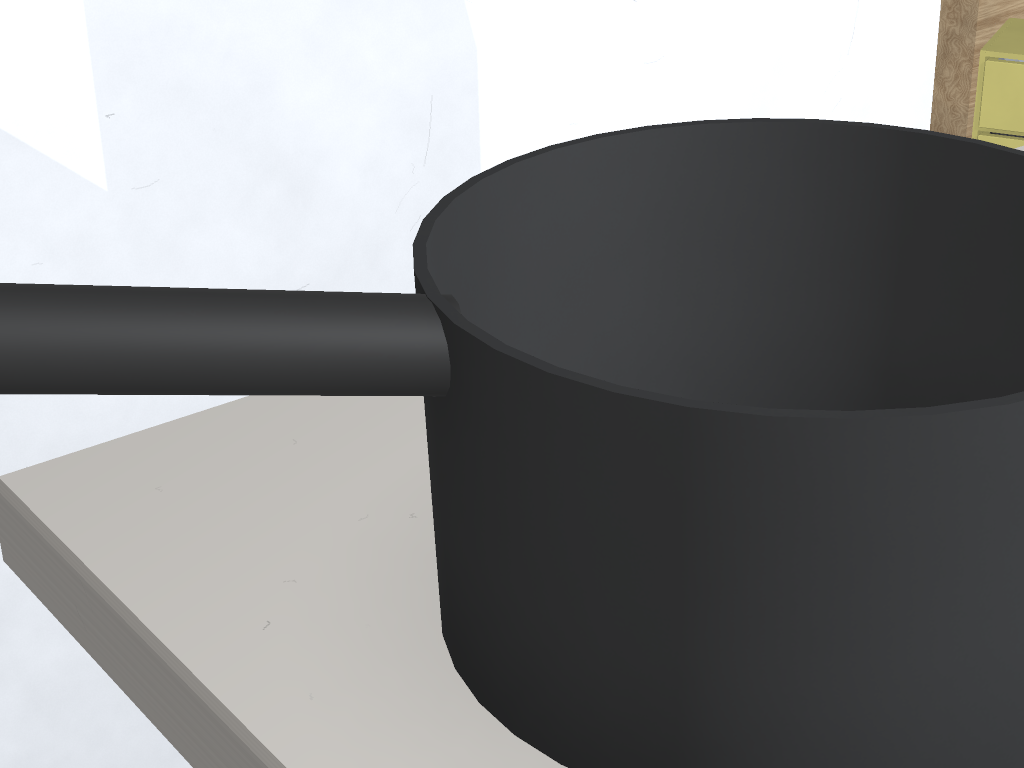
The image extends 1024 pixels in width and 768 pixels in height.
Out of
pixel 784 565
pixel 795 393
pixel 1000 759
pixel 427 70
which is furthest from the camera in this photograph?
pixel 427 70

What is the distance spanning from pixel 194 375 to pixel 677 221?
17.1 cm

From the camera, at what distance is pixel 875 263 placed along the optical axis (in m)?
0.479

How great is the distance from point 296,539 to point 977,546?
0.195 metres

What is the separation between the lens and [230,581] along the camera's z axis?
453 mm

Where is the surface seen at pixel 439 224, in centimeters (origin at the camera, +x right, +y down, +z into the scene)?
(-1.7, -3.7, 41.6)

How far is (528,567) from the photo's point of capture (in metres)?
0.368

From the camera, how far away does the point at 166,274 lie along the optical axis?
885 mm

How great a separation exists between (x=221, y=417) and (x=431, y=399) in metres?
0.159

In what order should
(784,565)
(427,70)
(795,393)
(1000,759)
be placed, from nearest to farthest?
(784,565) < (1000,759) < (795,393) < (427,70)

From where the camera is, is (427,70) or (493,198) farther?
(427,70)

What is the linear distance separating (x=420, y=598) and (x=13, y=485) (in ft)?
0.429

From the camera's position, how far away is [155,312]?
349 millimetres

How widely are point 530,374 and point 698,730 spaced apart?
81 millimetres

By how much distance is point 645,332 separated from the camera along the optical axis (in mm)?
491

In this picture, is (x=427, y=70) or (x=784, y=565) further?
(x=427, y=70)

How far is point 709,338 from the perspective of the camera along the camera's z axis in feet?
1.628

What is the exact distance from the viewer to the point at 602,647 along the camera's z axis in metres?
0.363

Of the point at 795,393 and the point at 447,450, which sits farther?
the point at 795,393

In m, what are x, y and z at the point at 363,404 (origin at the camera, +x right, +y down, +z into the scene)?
(-0.045, 0.006, 0.538)

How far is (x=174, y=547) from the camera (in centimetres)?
46.8

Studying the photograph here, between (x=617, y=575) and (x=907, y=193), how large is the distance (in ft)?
0.548

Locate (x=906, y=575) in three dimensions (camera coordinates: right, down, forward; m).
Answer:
(0.074, 0.036, 0.339)
